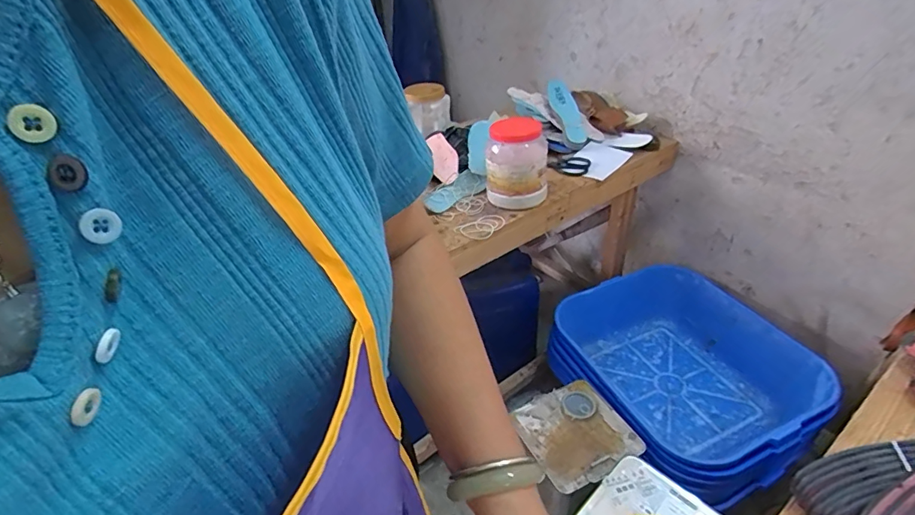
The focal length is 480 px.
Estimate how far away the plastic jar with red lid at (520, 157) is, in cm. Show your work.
Endpoints: (516, 116), (516, 210)
Actual span ≈ 22.4 cm
Span in the image = 210 − 116 = 94 px
Depth = focal length × actual span / span in the image = 480 × 22.4 / 94 = 114.4 cm
